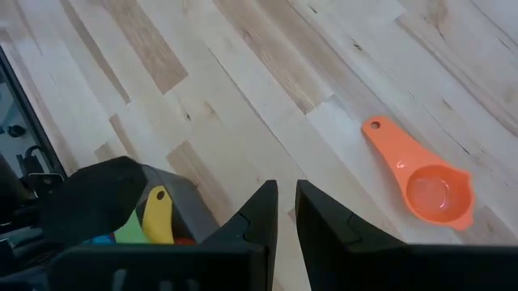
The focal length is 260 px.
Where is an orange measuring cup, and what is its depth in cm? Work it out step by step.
Position in the image: (434, 183)
Endpoints: (403, 194), (432, 153)
Size in pixels = sqrt((432 - 403)**2 + (194 - 153)**2) = 50 px
Physical size ~ 5.2 cm
Distance from the camera = focal length * physical size / size in pixels = 260 * 5.2 / 50 = 27.0 cm
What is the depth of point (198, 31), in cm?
37.0
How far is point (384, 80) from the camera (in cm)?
30.5
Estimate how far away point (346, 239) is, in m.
0.061
